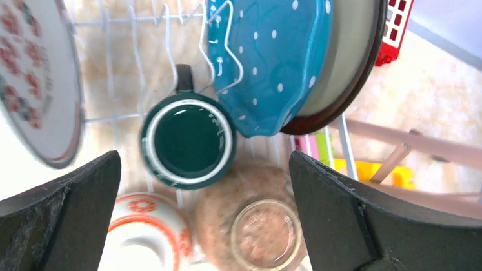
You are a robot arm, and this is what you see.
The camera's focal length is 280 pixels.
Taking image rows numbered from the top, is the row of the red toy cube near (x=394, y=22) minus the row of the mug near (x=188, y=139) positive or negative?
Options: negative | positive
negative

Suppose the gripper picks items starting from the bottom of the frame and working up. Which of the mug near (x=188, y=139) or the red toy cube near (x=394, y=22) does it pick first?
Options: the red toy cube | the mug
the mug

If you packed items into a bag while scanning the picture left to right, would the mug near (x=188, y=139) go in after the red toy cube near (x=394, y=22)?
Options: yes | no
no

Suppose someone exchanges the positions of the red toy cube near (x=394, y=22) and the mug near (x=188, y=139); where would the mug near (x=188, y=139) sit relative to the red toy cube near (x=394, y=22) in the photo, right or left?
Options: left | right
right

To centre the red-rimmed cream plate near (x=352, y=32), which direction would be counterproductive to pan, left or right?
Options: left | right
left

